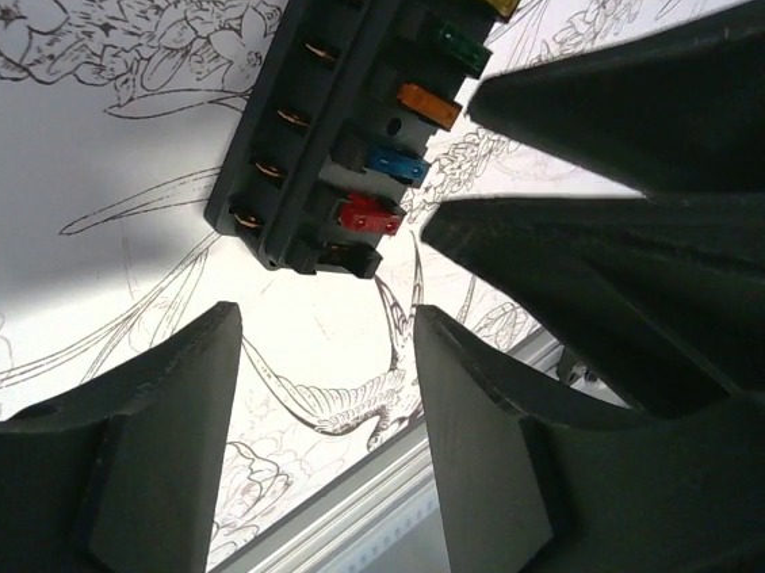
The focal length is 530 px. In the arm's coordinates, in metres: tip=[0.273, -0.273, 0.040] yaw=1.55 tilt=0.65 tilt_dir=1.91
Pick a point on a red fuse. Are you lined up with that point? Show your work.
Red fuse: at (363, 213)
Spot straight below the gripper: (252, 253)
Gap right in the image ~ 0.014 m
Gap up in the image ~ 0.030 m
Image right, in the arm's axes = (cos(yaw), sin(yaw)) = (cos(1.55), sin(1.55)) = (0.021, 1.000)
Image up, in the arm's axes = (-sin(yaw), cos(yaw)) = (-1.000, 0.021)
Move = gap right * image right + gap up * image up = 0.014 * (0.021, 1.000) + 0.030 * (-1.000, 0.021) = (-0.030, 0.015) m
Target = tip + move = (0.273, -0.273) + (-0.030, 0.015) = (0.243, -0.258) m
Length of the move = sqrt((-0.030)**2 + 0.015**2) = 0.034 m
Lined up (within 0.02 m)? 0.034 >= 0.02, so no
